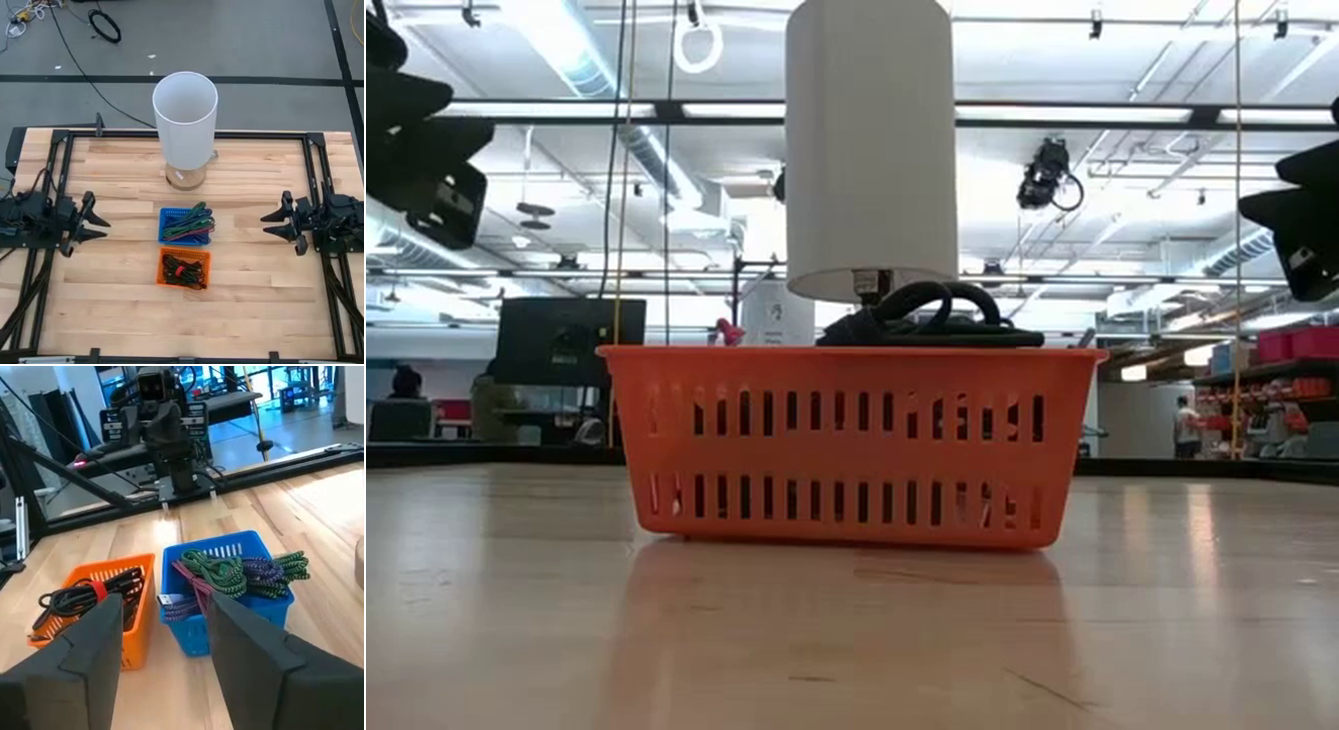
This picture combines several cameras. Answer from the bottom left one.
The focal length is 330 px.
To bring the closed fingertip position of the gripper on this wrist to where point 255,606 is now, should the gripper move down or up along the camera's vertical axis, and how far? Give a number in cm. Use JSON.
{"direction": "down", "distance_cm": 3.1}

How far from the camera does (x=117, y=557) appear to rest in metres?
0.566

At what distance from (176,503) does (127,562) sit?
35.0 cm

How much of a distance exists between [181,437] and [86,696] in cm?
54.6

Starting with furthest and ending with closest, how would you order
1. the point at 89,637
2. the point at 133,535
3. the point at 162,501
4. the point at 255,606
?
the point at 162,501
the point at 133,535
the point at 255,606
the point at 89,637

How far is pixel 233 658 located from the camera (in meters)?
0.087

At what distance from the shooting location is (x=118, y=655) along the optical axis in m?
0.087

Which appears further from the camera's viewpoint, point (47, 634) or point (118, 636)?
point (47, 634)

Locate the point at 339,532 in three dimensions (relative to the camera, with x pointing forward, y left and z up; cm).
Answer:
(48.7, -21.5, 2.2)

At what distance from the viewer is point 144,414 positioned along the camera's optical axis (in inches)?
21.56

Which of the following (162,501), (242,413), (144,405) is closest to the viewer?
(144,405)

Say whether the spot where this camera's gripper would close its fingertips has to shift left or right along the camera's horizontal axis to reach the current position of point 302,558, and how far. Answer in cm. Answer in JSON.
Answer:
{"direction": "right", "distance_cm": 10.3}

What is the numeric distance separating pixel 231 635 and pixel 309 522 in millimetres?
487

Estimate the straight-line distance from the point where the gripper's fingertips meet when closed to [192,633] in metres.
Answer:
0.197

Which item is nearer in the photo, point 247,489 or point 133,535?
point 133,535

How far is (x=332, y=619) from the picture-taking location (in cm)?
34.0

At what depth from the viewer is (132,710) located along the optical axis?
0.917 ft

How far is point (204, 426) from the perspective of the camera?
55.1 centimetres

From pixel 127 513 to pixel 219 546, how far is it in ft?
1.256

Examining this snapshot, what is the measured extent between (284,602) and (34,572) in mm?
466

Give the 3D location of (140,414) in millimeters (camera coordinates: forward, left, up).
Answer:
(547, 71, 224)

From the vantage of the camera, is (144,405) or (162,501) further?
(162,501)

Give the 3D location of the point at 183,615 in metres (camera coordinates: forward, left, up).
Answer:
(0.286, 0.000, -0.058)

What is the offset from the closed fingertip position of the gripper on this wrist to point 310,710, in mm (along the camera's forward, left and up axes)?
(-51, -26, -8)

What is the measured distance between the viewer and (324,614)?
0.349 m

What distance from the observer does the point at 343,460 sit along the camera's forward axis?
740mm

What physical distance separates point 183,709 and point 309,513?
403mm
